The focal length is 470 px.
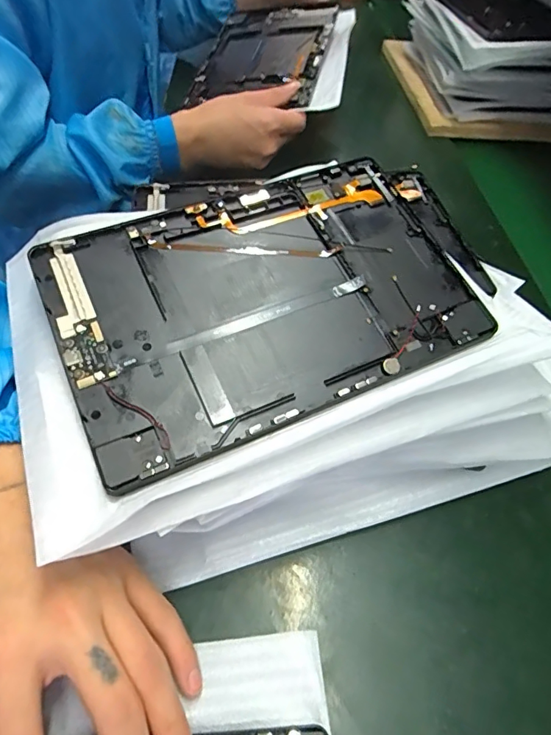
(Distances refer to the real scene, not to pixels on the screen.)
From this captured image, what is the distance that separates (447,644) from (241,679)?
0.111 m

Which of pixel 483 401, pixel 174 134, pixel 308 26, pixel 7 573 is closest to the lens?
pixel 7 573

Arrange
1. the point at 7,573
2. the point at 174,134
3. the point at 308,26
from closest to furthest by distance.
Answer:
the point at 7,573
the point at 174,134
the point at 308,26

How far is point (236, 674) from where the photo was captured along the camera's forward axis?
0.788 ft

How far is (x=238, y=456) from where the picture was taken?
232mm

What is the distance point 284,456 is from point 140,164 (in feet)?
1.166

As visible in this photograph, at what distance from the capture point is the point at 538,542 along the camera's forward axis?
28.5 cm

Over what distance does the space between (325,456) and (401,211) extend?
0.578ft

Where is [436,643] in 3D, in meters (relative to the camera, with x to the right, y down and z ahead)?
(0.087, 0.149, 0.253)

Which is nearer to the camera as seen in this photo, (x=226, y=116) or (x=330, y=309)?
(x=330, y=309)

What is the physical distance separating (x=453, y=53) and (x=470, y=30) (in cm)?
3.4

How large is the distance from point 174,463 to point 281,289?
118 millimetres

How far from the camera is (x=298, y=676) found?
0.239 m

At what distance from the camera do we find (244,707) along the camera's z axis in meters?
0.232

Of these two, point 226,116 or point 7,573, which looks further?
point 226,116

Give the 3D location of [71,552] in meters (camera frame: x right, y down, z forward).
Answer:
(-0.088, 0.080, 0.205)

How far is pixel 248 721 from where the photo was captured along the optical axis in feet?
0.750

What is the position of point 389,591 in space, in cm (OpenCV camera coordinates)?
(6.4, 12.7, 26.7)

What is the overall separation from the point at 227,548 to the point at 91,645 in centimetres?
8.8

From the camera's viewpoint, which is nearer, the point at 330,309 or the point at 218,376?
the point at 218,376

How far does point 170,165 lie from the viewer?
47.2cm

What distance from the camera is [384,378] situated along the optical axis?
25.9 cm

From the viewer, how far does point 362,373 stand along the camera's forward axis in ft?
0.853
